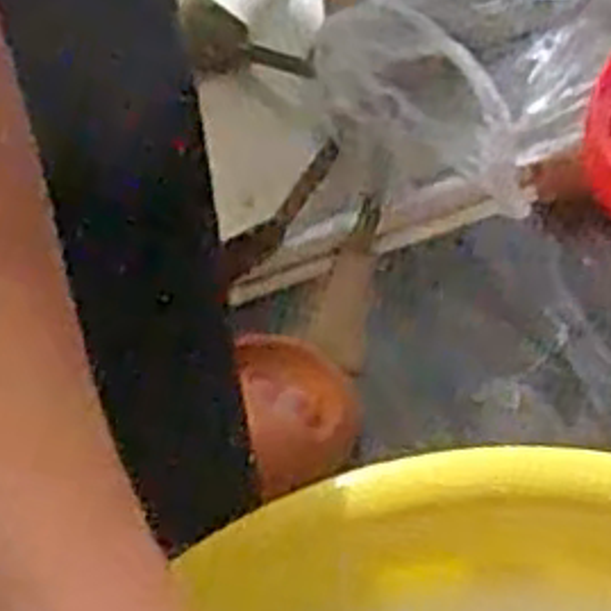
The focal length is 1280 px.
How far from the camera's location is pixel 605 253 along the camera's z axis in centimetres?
77.2

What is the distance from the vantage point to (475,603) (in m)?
0.415

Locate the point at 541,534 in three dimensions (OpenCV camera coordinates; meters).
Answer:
(0.076, 0.074, 0.403)

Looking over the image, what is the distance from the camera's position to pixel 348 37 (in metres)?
0.718

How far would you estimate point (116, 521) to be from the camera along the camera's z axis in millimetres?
257

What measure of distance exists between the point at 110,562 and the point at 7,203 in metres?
0.075

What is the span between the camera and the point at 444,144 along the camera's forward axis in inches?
30.35

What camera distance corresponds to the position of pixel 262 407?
734 millimetres

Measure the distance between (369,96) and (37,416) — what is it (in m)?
0.528

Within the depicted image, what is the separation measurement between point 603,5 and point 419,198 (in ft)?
0.526

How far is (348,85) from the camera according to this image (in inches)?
29.81

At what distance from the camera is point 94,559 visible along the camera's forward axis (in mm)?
251

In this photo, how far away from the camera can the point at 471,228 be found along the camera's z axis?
795 mm

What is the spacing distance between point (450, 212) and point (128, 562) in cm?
56.6

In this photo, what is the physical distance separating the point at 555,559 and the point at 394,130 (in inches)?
16.68

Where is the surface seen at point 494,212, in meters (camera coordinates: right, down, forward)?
(0.116, -0.057, 0.787)

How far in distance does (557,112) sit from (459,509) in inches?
14.73

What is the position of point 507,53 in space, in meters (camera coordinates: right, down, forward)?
(0.125, -0.155, 0.790)
